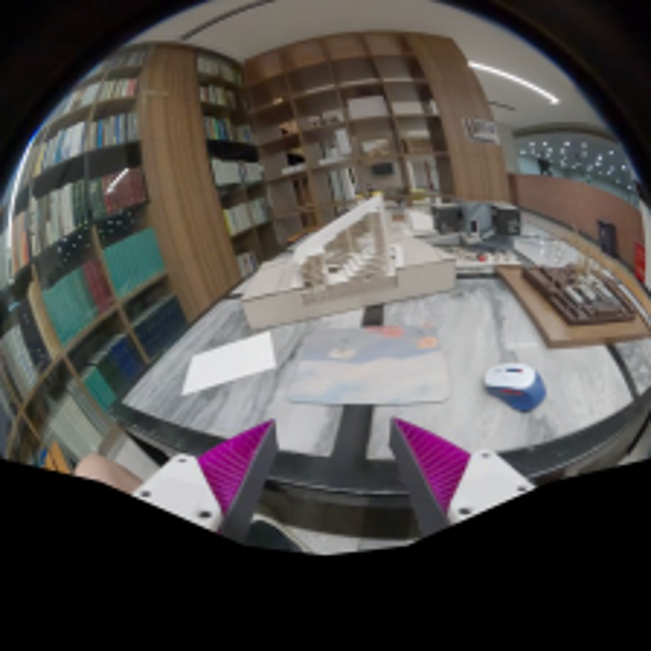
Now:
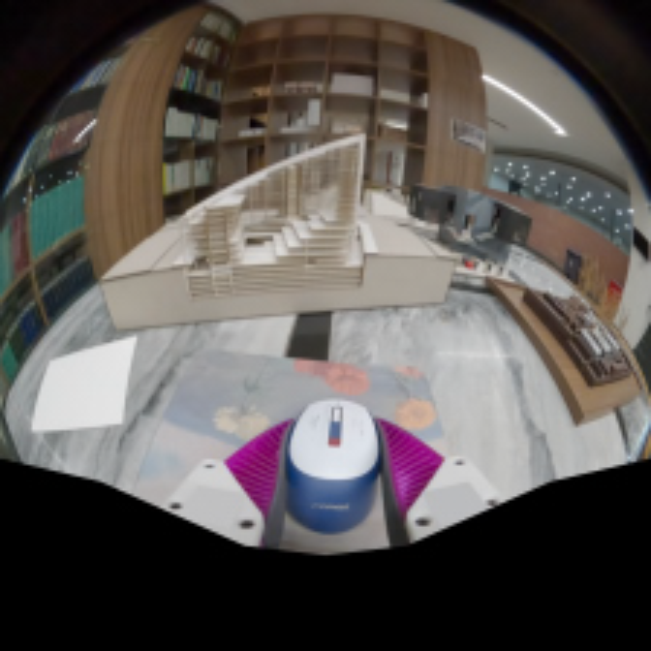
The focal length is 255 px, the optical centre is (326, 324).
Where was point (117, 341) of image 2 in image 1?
[255, 335]
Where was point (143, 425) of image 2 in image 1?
[290, 364]
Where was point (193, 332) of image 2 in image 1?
[306, 324]
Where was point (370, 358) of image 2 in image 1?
[405, 322]
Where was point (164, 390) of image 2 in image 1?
[298, 349]
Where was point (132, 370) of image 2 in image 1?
[274, 345]
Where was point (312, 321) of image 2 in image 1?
[374, 311]
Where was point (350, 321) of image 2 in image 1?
[394, 307]
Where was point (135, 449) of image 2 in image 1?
[286, 374]
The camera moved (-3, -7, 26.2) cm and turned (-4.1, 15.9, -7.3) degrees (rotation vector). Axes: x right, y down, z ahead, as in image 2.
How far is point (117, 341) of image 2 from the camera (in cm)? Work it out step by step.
Match in image 1: (255, 335)
Lens distortion: too large to triangulate
Estimated depth: about 26.7 cm
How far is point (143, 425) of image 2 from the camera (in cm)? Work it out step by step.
Match in image 1: (290, 364)
Lens distortion: too large to triangulate
Estimated depth: about 17.7 cm
